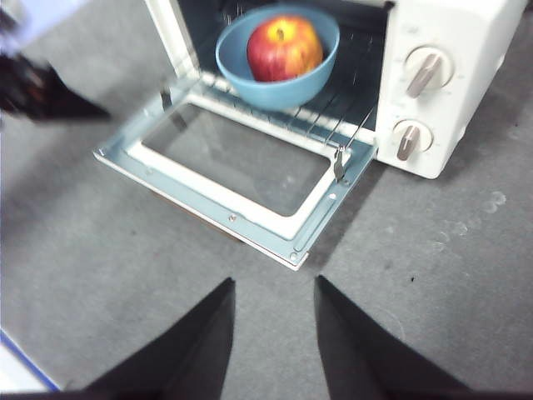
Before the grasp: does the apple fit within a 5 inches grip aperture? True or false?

True.

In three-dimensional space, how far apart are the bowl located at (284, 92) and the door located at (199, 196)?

5.2 inches.

